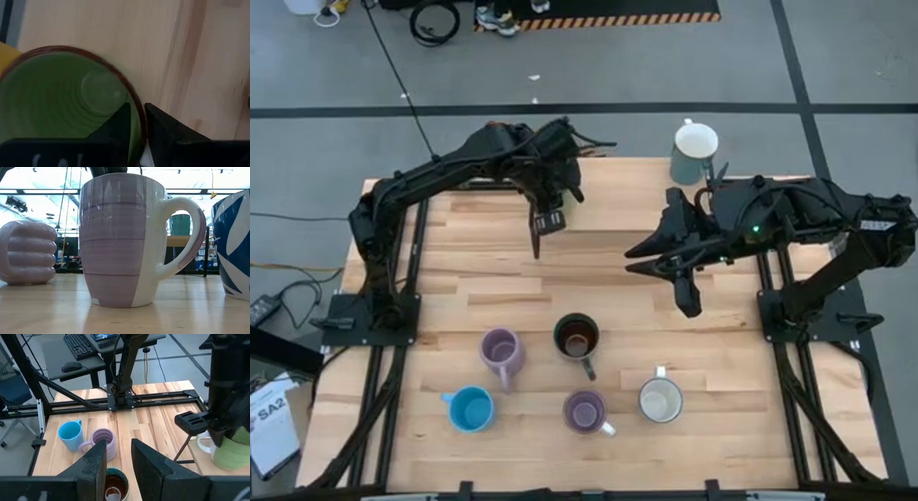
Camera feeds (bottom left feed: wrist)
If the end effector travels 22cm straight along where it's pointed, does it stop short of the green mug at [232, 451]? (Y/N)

N

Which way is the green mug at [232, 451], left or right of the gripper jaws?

To center on the green mug at [232, 451], the arm must translate right.

